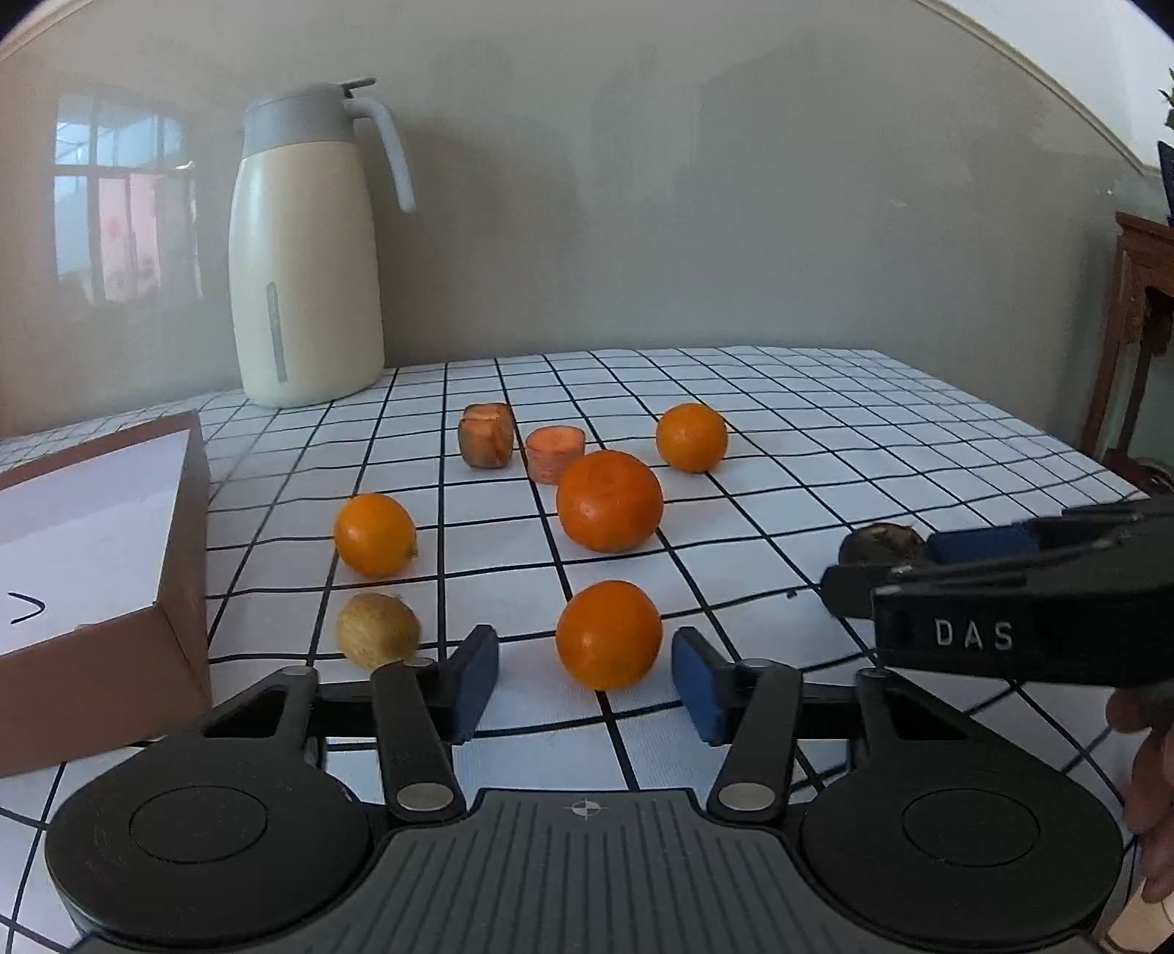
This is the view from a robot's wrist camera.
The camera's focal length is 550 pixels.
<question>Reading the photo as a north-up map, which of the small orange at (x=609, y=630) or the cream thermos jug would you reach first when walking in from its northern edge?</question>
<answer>the cream thermos jug</answer>
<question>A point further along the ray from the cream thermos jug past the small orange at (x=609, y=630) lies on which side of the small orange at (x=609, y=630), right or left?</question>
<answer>right</answer>
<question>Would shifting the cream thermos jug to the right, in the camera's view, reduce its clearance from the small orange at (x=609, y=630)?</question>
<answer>yes</answer>
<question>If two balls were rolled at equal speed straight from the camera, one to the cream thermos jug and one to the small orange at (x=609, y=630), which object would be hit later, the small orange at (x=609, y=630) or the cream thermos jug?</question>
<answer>the cream thermos jug</answer>
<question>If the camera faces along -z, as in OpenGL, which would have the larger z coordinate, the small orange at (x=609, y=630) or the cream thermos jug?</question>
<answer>the small orange</answer>
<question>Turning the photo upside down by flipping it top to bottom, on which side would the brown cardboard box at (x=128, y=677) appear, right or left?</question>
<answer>left</answer>
